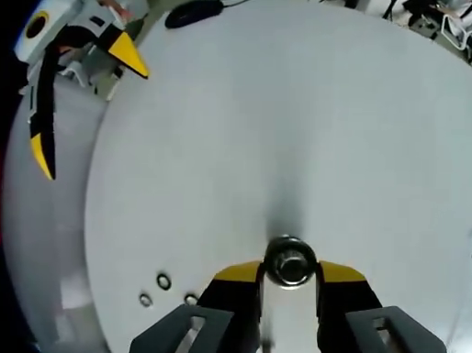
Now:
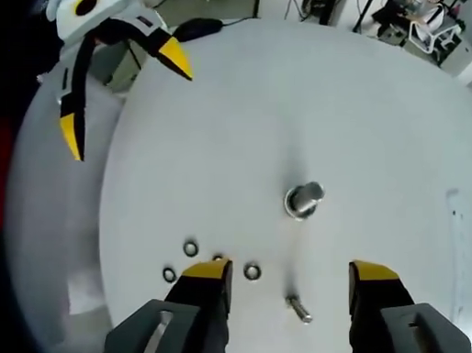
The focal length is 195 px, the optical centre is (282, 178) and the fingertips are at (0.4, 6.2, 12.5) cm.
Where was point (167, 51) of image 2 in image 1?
[118, 50]
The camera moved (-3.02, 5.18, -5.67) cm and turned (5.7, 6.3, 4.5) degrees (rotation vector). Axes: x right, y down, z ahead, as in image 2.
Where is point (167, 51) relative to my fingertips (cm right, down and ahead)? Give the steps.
In image 1: (118, 50)
Lens distortion: too large to triangulate
Estimated depth ~ 13.1 cm
Right of the camera ~ -10.8 cm
Down from the camera ~ -11.9 cm
Offset = (right, down, depth) - fingertips = (-10.8, -11.9, 13.1) - (0.4, 6.2, 12.5) = (-11.2, -18.1, 0.6) cm
If I closed now, would that point be between the fingertips? no
